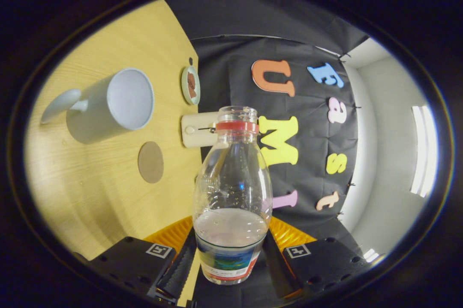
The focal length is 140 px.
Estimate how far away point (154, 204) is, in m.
0.285
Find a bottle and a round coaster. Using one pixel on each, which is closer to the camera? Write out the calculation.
Bottle: at (232, 196), depth ~ 8.7 cm
Round coaster: at (151, 162), depth ~ 29.5 cm
Depths: 8.7 < 29.5
Answer: bottle
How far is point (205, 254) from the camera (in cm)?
8.9
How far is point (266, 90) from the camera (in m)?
0.755
